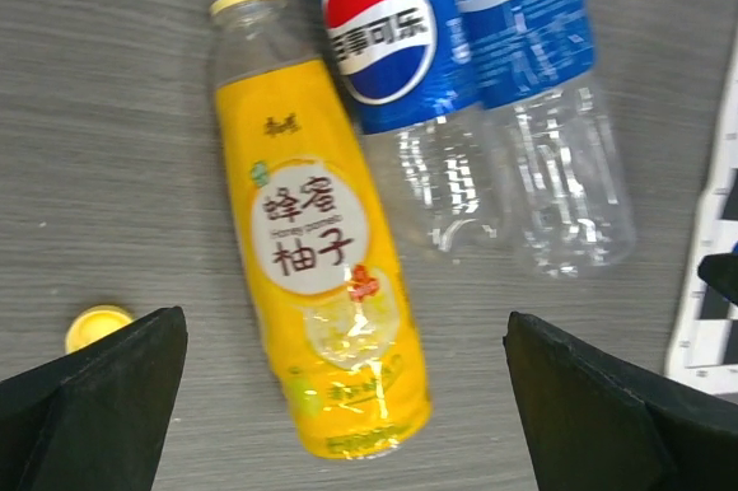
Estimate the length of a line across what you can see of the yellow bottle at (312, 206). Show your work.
Actual span: about 6.0 cm
Edge pixels: (237, 226), (374, 190)
Span in the image = sqrt((374 - 237)^2 + (226 - 190)^2) = 142 px
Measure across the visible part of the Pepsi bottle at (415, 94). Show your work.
Actual span: about 5.0 cm
Edge pixels: (359, 110), (474, 78)
Span in the image = sqrt((474 - 359)^2 + (110 - 78)^2) = 119 px
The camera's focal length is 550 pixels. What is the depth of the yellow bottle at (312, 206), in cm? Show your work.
Distance = focal length * actual span / span in the image = 550 * 6.0 / 142 = 23.2 cm
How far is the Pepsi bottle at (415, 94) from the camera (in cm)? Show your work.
Distance = focal length * actual span / span in the image = 550 * 5.0 / 119 = 23.1 cm
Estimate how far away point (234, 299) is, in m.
0.273
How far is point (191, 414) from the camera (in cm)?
27.8
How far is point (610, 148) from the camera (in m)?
0.271
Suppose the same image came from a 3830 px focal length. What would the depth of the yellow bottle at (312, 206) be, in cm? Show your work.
Distance = focal length * actual span / span in the image = 3830 * 6.0 / 142 = 161.8 cm
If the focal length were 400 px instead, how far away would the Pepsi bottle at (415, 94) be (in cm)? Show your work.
Distance = focal length * actual span / span in the image = 400 * 5.0 / 119 = 16.8 cm
